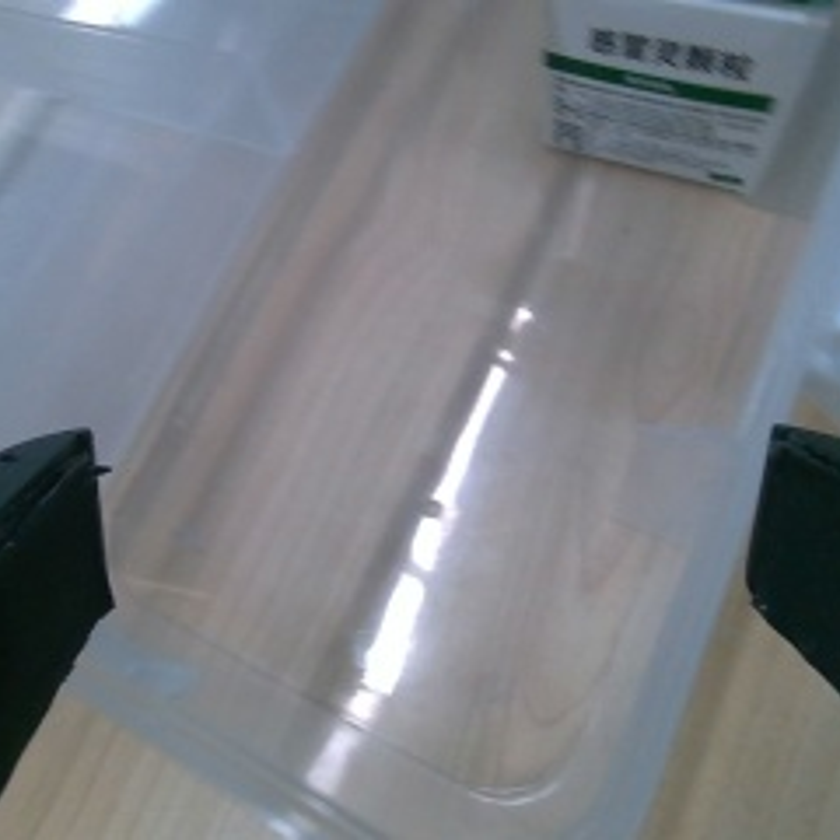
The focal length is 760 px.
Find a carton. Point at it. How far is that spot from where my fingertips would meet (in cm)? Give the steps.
Where the fingertips would meet: pixel (408, 470), depth ~ 11.4 cm
Carton: pixel (670, 68), depth ~ 22.9 cm
Ahead = object depth - fingertip depth = 22.9 - 11.4 = 11.5 cm
Right of the fingertips ~ 8.9 cm
Down from the fingertips ~ -11.4 cm
Distance = sqrt(ahead**2 + right**2 + down**2) = sqrt(11.5**2 + 8.9**2 + (-11.4)**2) = 18.5 cm
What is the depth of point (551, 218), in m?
0.278
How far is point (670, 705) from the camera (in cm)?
21.7
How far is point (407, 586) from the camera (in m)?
0.246
